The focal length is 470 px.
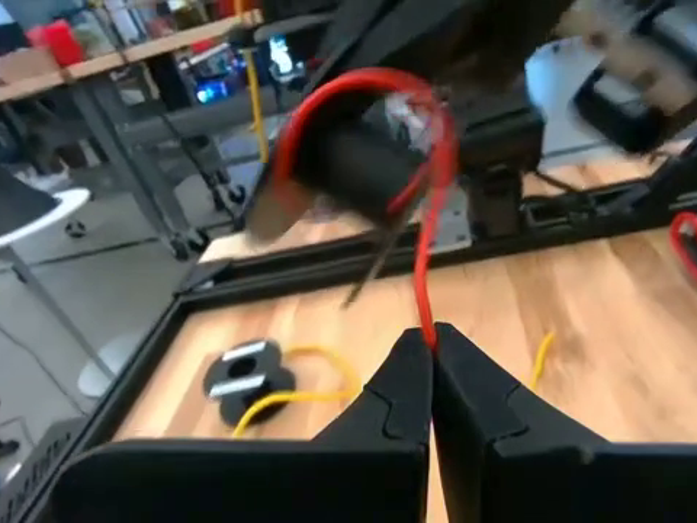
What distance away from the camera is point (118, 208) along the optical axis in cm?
356.1

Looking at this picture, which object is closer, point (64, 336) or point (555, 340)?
point (555, 340)

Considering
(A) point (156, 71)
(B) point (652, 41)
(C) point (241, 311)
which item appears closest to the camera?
(B) point (652, 41)

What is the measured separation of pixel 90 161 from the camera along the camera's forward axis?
308.3 centimetres

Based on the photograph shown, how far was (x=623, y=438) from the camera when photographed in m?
0.272

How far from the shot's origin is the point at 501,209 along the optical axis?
444 mm

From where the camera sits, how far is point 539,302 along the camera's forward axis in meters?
0.392

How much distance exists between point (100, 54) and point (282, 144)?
2445 mm

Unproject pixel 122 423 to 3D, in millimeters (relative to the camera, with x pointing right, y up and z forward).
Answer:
(-198, -143, 430)

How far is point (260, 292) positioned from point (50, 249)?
328.4cm

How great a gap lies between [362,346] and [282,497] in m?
0.387

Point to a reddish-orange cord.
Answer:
(424, 247)

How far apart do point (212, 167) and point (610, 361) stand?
2.352 meters

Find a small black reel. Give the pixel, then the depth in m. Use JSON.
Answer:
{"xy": [372, 146], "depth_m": 0.116}

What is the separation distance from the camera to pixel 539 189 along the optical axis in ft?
1.658

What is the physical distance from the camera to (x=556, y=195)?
0.476 m

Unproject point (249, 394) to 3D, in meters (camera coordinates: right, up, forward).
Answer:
(-0.076, -0.102, 0.368)

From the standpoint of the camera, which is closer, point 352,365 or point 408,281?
point 352,365

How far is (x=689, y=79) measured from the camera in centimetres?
13.9
